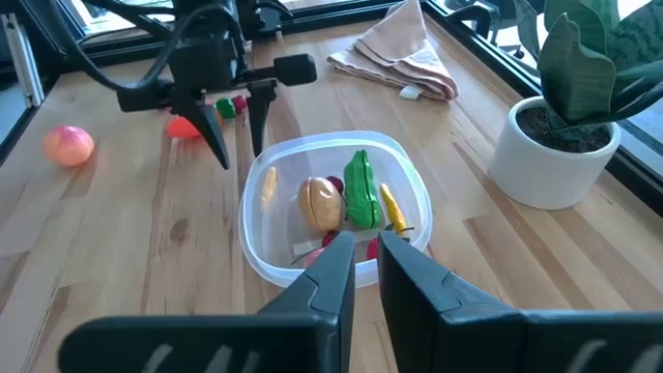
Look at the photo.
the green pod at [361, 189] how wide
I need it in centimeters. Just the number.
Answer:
3.5
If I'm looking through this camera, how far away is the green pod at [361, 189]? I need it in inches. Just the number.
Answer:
14.6
